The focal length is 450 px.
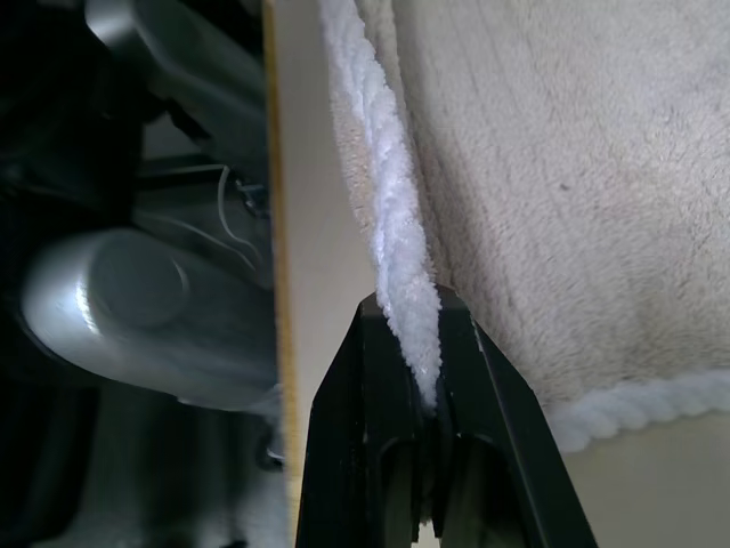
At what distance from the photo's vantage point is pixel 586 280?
0.348 ft

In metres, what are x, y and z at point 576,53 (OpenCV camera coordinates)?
(0.067, -0.067, 0.138)

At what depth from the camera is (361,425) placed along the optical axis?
6.0 cm

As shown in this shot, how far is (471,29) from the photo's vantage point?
0.150 meters

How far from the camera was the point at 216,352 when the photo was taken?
1.105ft

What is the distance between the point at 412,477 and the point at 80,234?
305 mm

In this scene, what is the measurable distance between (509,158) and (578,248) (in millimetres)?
32

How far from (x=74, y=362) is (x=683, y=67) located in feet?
1.079

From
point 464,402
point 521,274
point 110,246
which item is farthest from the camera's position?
point 110,246

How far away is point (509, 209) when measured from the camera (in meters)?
0.117

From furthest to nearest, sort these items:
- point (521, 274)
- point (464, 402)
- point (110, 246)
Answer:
point (110, 246), point (521, 274), point (464, 402)

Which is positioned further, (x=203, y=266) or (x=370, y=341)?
(x=203, y=266)

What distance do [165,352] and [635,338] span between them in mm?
274

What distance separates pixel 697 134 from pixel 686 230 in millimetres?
31

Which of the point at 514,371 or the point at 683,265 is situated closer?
the point at 514,371

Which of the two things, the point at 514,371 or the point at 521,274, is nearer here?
the point at 514,371

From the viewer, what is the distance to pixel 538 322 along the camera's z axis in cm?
10.1

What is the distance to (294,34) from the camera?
0.168 meters

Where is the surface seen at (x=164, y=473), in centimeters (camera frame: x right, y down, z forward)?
(-34.1, 35.4, 78.8)

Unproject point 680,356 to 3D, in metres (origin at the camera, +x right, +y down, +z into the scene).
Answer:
(0.071, 0.019, 0.100)

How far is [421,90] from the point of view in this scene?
0.461ft

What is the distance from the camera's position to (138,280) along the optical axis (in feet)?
0.951

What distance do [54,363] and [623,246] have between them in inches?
13.31
